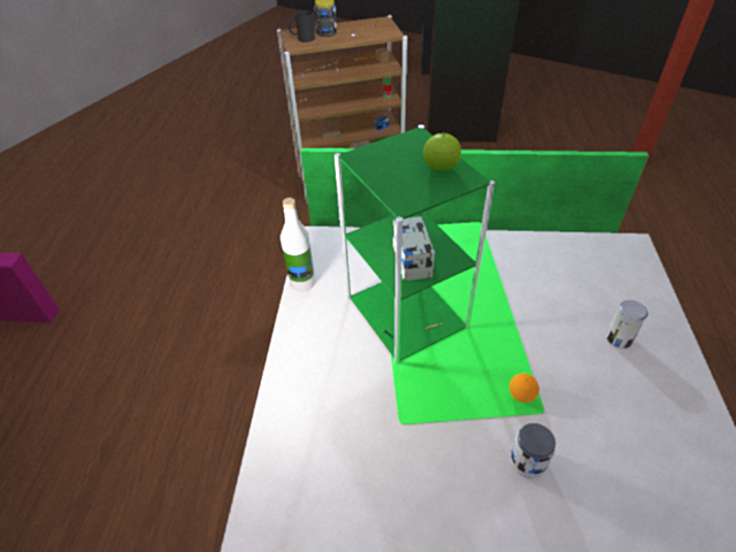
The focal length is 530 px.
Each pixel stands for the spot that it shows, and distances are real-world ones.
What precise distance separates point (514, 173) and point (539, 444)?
3.279 feet

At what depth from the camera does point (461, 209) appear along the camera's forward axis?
75.54 inches

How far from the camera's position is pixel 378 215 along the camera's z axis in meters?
1.964

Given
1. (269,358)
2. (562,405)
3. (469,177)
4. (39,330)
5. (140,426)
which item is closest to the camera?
(469,177)

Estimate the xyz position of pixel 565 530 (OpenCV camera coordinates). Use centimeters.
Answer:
(39.7, 51.3, 106.6)

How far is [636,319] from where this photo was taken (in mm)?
1284

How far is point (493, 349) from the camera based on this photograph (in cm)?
137.7

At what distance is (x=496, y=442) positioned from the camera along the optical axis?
1.202 meters

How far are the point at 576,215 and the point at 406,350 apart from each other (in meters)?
0.931

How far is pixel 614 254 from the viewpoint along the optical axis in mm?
1611

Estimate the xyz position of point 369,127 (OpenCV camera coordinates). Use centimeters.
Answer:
(0.9, -75.5, 268.5)

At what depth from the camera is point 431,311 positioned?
57.71 inches

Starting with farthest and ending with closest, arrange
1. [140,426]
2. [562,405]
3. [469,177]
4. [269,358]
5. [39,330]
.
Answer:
1. [39,330]
2. [140,426]
3. [269,358]
4. [562,405]
5. [469,177]

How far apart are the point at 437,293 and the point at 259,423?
0.602 m

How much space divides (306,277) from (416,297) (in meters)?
0.319

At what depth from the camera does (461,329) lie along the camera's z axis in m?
1.422

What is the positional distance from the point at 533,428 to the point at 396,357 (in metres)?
0.371

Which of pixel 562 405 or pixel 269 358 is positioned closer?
pixel 562 405

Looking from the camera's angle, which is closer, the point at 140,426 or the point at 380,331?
the point at 380,331

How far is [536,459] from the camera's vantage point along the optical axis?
1.080m

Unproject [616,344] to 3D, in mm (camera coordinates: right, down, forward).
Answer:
(640, 176, 1362)

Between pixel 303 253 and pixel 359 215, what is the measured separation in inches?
22.63
